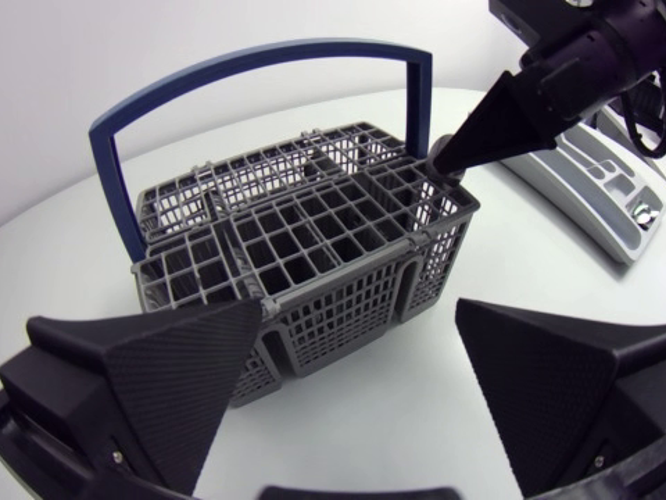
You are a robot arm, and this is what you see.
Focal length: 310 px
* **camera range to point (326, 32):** 21 in
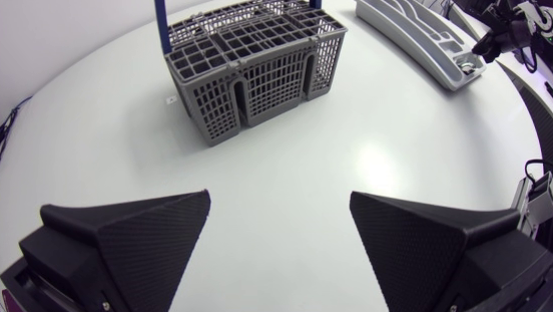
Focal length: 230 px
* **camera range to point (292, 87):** 12 in
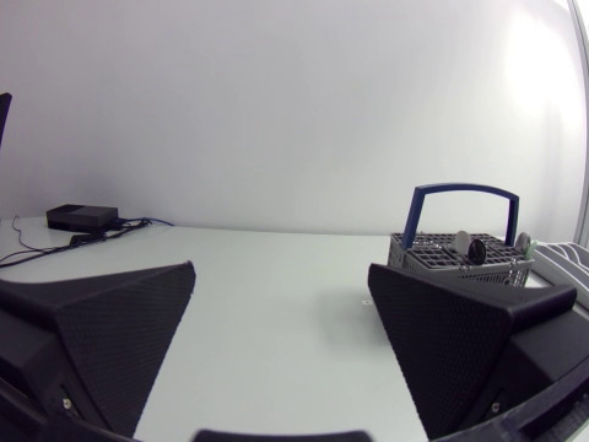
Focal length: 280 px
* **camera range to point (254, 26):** 26 in
